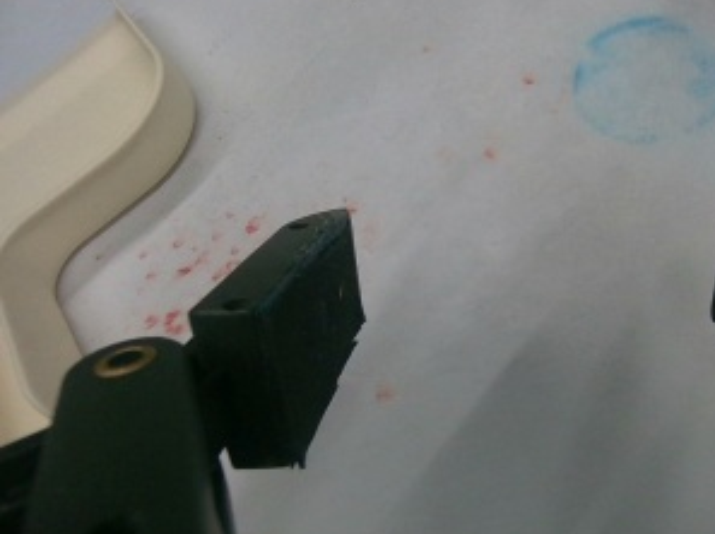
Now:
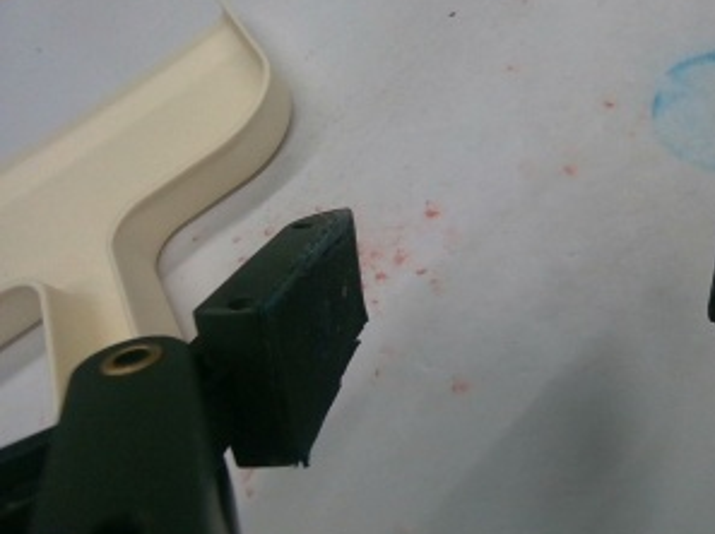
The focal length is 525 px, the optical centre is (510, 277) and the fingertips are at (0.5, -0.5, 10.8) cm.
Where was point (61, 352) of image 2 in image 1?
out of view
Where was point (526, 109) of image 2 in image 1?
[443, 92]
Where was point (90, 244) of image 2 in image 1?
out of view
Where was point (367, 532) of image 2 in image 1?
out of view
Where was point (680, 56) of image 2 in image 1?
[600, 25]
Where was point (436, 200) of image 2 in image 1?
[354, 197]
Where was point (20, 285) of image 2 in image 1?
out of view
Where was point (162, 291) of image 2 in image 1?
[62, 318]
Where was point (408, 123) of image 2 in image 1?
[320, 116]
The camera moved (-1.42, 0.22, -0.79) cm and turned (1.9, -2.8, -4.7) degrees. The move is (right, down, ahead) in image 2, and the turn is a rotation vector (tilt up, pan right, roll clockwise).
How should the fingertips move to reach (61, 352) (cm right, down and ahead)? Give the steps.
Match in image 1: out of view, so can't triangulate
Depth ≈ 14.9 cm
Right of the camera ≈ -12.9 cm
Down from the camera ≈ 2.2 cm
Offset = (right, down, depth) - fingertips = (-12.9, 2.2, 14.9) - (0.5, -0.5, 10.8) = (-13.4, 2.7, 4.1) cm
Between the fingers? no
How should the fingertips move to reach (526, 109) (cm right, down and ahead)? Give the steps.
Match in image 1: (443, 92)
Lens distortion: small
Corrected for the turn = (443, 92) rotated by (-1.9, 2.8, 4.7) degrees = (484, 108)
Disparity in x = 484 - 526 = -42 px
Pixels from centre = 484 - 510 = -26 px
Depth = (focal length · move right - pixels from centre · move ahead) / disparity = (525 · (-1.42) - (-26) · (-0.79)) / (-42) = (-745.5 - 20.54) / (-42) = -766.04 / (-42) = 18.2 cm
Right of the camera = (x - centre x) · depth / focal length = (526 - 510) · 18.2 / 525 = 0.6 cm
Down from the camera = (y - centre y) · depth / focal length = (109 - 277) · 18.2 / 525 = -5.8 cm
Offset = (right, down, depth) - fingertips = (0.6, -5.8, 18.2) - (0.5, -0.5, 10.8) = (0.1, -5.3, 7.4) cm
Between the fingers? no
